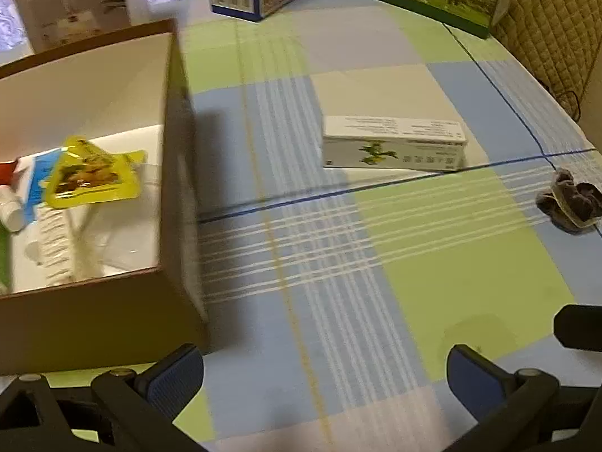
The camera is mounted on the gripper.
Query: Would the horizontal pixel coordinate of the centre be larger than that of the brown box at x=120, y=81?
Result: Yes
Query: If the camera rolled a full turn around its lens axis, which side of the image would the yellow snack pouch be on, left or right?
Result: Left
